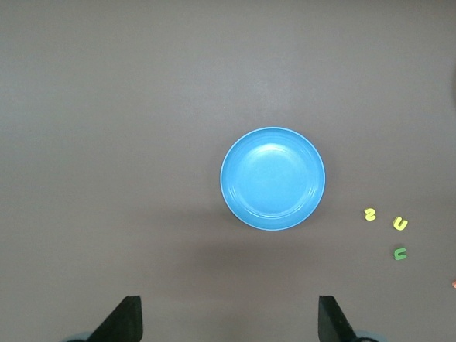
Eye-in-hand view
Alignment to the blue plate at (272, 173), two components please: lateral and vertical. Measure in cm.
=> 5.4 cm to the right, then 5.5 cm up
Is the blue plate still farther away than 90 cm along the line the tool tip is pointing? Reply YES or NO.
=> NO
